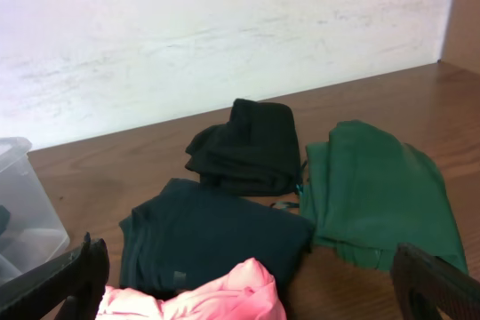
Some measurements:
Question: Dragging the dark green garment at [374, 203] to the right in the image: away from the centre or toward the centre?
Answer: Away from the centre

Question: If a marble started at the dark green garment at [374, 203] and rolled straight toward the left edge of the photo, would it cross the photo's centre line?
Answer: Yes

